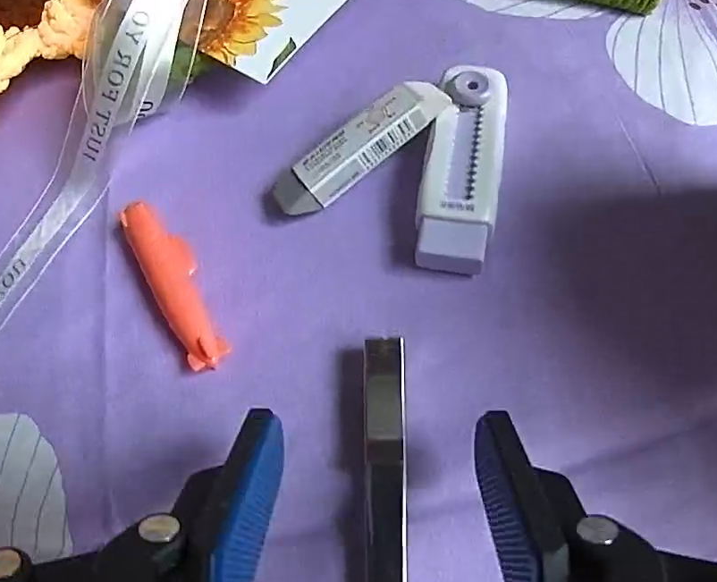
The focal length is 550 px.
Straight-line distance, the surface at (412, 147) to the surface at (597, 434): 0.11 m.
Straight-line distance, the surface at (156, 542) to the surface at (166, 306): 0.10 m.
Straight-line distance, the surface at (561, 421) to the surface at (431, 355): 0.04 m.
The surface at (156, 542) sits 0.07 m from the camera.
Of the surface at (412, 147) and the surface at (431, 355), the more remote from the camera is the surface at (412, 147).
